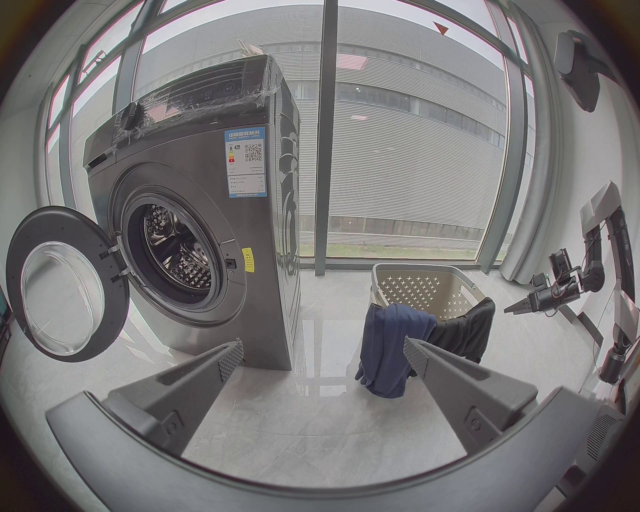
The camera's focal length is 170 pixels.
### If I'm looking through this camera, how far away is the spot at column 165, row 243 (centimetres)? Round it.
54 centimetres.

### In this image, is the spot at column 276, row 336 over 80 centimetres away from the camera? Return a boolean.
False

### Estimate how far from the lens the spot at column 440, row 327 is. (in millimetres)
373 millimetres.

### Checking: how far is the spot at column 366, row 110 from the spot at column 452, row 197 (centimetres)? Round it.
85 centimetres.

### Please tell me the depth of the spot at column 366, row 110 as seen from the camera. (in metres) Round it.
0.79 metres.

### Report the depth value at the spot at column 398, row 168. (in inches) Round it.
37 inches.

